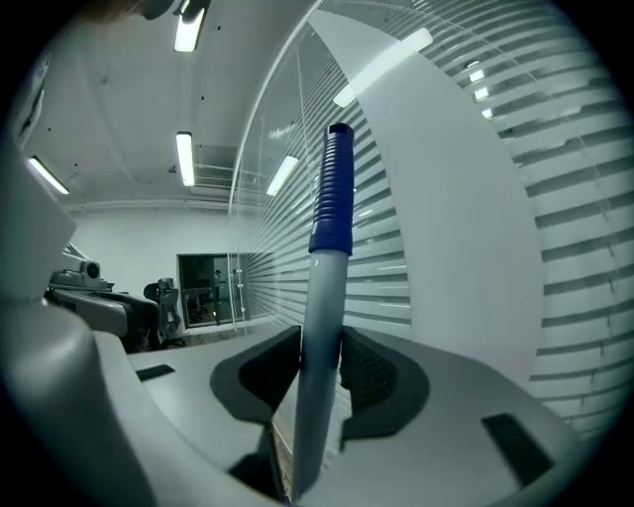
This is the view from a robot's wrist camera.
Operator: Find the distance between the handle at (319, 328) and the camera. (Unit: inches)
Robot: 3.6 inches.
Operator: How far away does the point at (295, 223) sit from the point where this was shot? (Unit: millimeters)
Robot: 329 millimeters.
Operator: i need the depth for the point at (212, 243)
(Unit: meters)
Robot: 3.186 meters.
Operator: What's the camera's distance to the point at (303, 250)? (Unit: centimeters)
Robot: 30.6 centimeters.
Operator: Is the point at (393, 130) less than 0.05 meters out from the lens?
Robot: No.
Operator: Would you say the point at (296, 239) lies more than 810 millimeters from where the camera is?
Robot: No.
